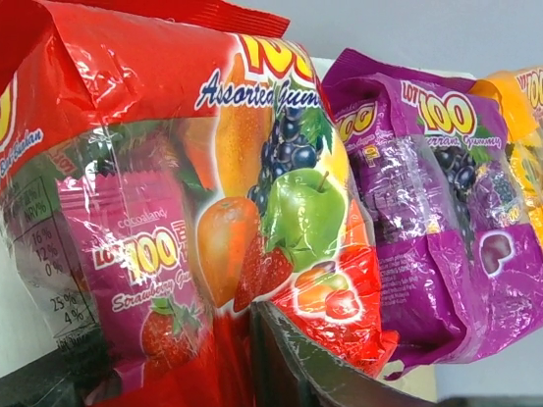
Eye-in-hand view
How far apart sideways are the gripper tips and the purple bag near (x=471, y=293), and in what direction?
right: 131 mm
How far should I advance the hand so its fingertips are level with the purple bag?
36 mm
